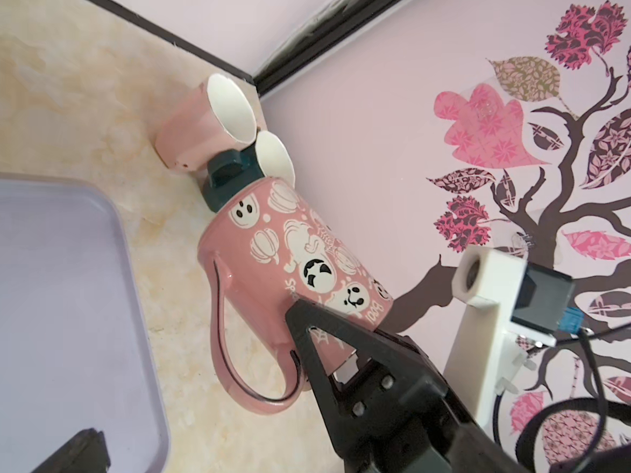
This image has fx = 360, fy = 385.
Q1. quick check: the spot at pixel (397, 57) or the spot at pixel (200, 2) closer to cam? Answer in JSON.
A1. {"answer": "spot at pixel (200, 2)"}

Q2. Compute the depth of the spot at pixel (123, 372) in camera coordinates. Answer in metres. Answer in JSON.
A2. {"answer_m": 0.321}

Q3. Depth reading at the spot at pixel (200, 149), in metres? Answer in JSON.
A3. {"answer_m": 0.416}

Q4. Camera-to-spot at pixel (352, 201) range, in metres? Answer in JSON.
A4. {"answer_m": 0.733}

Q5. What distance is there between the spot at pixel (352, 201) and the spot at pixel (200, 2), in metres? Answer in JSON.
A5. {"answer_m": 0.413}

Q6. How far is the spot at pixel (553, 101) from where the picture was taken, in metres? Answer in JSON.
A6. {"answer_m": 0.591}

